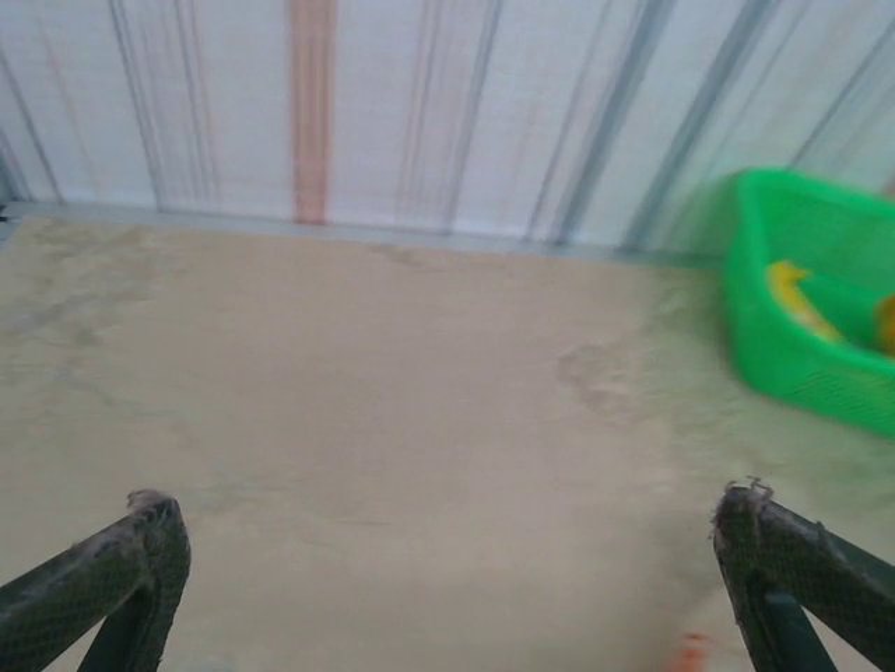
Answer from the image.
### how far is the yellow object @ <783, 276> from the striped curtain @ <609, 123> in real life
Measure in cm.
23.3 centimetres

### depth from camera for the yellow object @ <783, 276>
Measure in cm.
53.6 centimetres

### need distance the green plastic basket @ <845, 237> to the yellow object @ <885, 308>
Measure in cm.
10.6 centimetres

